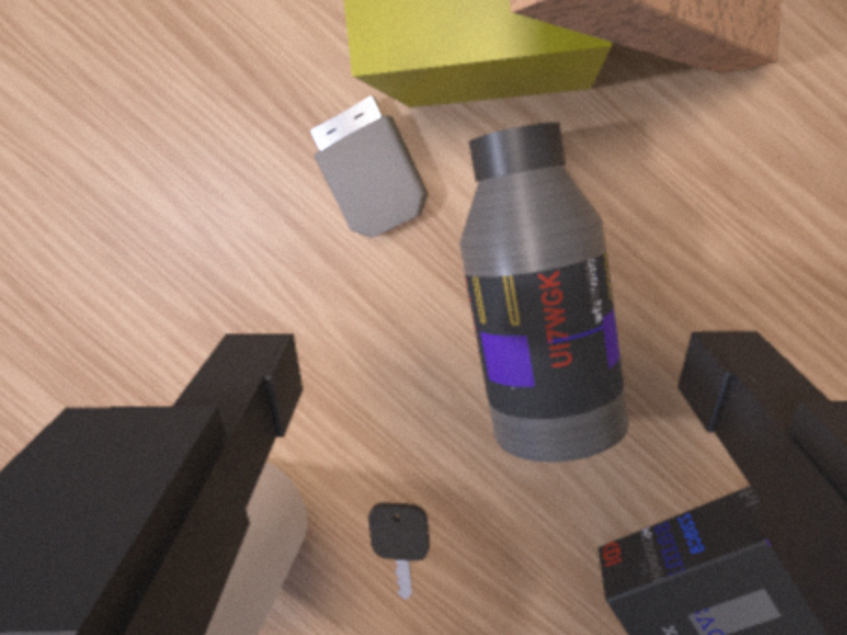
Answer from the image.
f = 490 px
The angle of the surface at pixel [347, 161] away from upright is 90 degrees.
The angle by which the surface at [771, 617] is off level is 0 degrees.
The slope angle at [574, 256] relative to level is 33 degrees.
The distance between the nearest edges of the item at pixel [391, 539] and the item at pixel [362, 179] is 12.2 cm.
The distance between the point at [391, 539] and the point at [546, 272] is 15.6 cm.
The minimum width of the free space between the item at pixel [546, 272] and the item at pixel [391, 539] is 6.6 cm.
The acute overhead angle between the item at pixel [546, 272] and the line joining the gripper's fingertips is 79 degrees.
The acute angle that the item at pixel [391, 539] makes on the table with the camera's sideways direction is 85 degrees.
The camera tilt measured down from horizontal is 69 degrees.
